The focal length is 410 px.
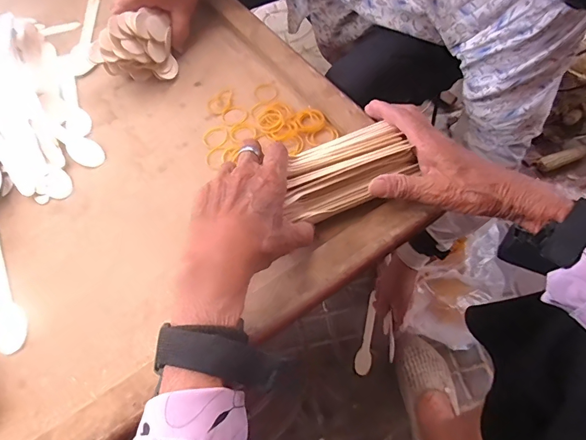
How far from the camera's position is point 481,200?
331 mm

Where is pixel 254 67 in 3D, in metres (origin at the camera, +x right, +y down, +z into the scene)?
(-0.047, -0.185, 0.498)

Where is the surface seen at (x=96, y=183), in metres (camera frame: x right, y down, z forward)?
(-0.208, -0.039, 0.429)

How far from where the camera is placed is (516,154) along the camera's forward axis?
535mm

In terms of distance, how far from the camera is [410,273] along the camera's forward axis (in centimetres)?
65.1

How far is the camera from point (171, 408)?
0.231 meters

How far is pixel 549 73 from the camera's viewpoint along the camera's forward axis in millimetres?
465

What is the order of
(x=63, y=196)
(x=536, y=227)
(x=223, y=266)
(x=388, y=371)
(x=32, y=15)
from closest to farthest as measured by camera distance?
(x=223, y=266), (x=536, y=227), (x=63, y=196), (x=32, y=15), (x=388, y=371)

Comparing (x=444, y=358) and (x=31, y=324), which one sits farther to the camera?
(x=444, y=358)

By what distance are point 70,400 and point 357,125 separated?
0.361m

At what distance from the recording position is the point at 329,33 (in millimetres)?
635

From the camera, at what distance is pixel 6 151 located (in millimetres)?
436

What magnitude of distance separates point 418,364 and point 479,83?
1.451ft

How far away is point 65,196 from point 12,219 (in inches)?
2.12

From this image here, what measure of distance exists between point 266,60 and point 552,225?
0.353 m

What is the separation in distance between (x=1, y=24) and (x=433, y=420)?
2.718ft

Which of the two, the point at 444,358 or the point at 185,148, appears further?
the point at 444,358

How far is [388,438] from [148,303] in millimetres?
509

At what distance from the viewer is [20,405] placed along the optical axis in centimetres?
32.4

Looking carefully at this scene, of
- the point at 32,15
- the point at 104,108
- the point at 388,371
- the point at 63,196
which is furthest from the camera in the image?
the point at 388,371

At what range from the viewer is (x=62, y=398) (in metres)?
0.324

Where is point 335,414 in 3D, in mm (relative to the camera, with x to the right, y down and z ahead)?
(71, 329, 696)
